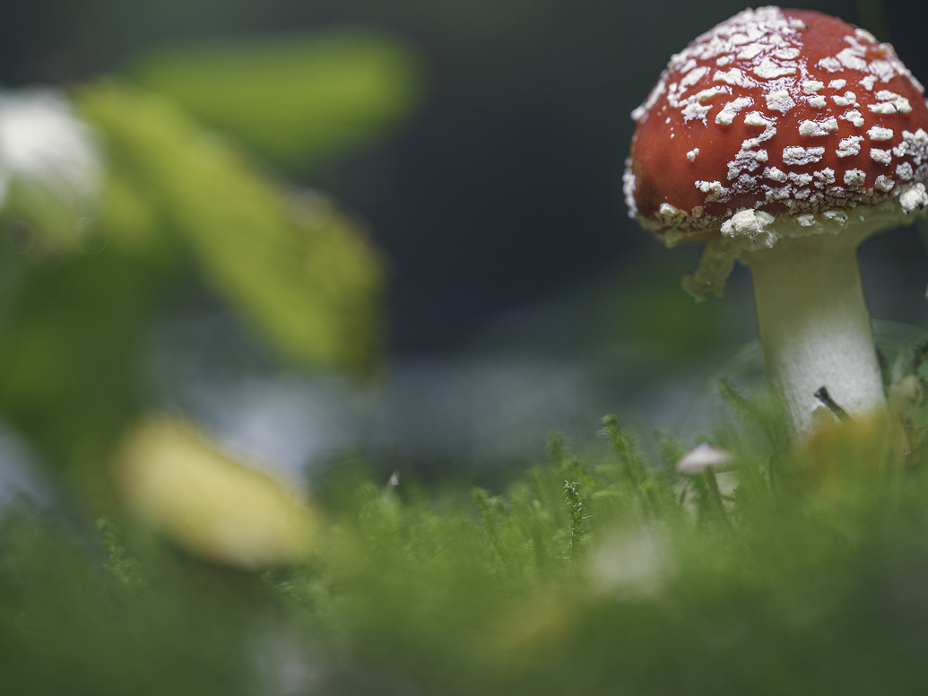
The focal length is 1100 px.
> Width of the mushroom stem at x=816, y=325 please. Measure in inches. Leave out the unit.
0.9
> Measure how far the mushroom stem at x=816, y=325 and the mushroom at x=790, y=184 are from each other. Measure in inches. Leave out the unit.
1.4
